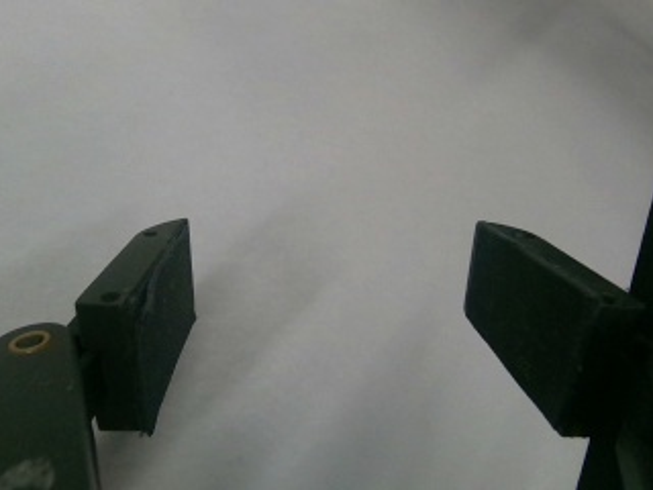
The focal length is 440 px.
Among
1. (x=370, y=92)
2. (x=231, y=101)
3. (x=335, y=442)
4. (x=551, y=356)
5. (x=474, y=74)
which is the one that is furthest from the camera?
(x=474, y=74)

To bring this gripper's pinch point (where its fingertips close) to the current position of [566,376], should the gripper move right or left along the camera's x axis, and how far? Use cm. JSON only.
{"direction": "right", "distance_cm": 4.1}

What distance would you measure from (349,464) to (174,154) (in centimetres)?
11.0

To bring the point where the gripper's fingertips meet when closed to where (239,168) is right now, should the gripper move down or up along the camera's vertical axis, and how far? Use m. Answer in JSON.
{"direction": "up", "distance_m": 0.029}

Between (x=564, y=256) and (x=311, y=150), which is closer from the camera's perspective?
(x=564, y=256)

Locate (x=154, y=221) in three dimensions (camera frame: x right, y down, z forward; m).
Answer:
(-0.053, -0.007, 0.130)

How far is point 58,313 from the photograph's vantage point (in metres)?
0.108

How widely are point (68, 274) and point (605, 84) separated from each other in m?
0.341

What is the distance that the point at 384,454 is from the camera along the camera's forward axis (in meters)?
0.135

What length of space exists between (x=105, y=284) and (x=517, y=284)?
76mm

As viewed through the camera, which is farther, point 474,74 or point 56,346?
point 474,74

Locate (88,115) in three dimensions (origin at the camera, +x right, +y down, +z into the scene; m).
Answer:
(-0.076, -0.041, 0.134)

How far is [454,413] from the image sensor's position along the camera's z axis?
15.2cm

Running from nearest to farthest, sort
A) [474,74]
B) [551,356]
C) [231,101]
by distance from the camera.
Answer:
[551,356] → [231,101] → [474,74]

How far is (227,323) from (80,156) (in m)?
0.068

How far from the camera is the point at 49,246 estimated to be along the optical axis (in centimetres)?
11.4

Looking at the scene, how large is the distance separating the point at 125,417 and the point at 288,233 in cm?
9.1

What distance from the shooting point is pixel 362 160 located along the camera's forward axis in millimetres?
181

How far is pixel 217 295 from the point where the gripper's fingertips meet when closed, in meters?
0.039

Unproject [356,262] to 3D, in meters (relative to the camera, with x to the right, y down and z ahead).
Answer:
(0.010, 0.006, 0.159)

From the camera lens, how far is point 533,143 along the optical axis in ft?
0.795

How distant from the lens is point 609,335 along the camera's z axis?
73mm

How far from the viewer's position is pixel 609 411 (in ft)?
0.252

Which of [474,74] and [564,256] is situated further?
[474,74]

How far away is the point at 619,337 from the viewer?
73 mm

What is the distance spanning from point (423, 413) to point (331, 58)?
0.150 meters

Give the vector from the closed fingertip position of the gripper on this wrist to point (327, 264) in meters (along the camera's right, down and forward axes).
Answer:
(0.001, 0.005, 0.041)
